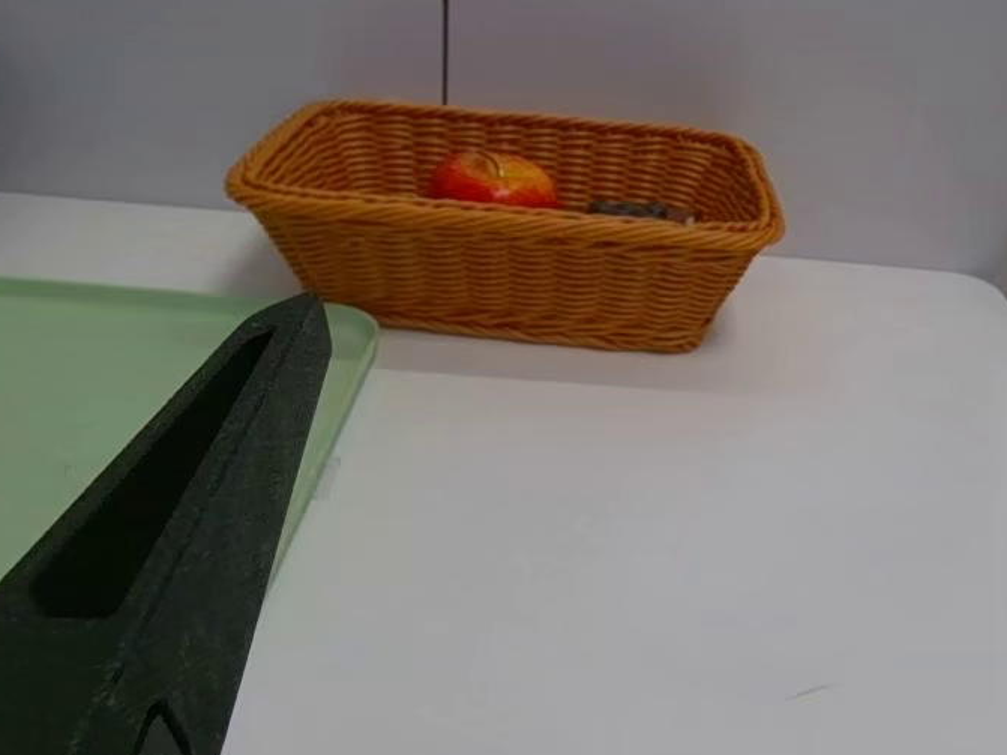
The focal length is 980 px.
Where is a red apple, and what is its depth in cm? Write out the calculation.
Location: (480, 174)
Edge pixels: (435, 171), (553, 183)
Apparent size = sqrt((553 - 435)^2 + (183 - 171)^2) = 119 px
Real size ≈ 6.7 cm
Depth = focal length * real size / apparent size = 980 * 6.7 / 119 = 55.2 cm
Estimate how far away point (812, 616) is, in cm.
37.3
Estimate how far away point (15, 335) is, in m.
0.50
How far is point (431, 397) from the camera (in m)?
0.49
